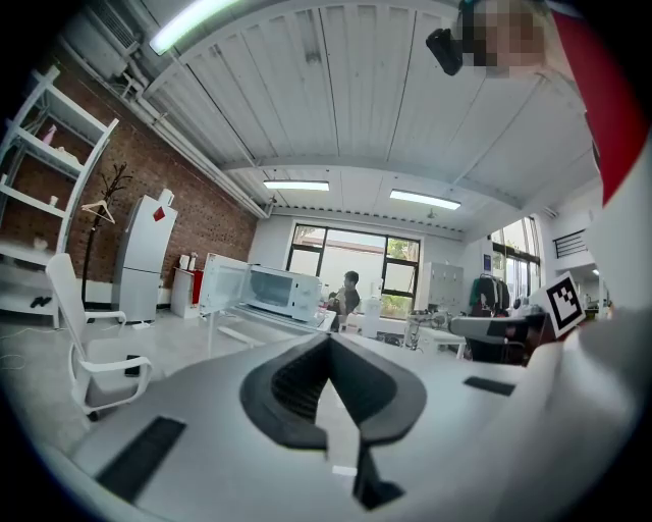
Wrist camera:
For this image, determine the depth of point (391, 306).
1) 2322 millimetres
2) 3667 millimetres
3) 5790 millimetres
2)
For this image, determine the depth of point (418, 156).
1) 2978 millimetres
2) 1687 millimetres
2)
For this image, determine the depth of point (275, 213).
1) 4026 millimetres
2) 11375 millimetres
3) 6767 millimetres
1)
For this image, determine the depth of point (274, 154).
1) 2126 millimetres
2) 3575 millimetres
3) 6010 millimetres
1)
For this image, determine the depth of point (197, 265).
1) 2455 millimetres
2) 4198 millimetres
1)
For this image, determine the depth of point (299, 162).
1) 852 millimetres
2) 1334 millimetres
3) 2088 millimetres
3)
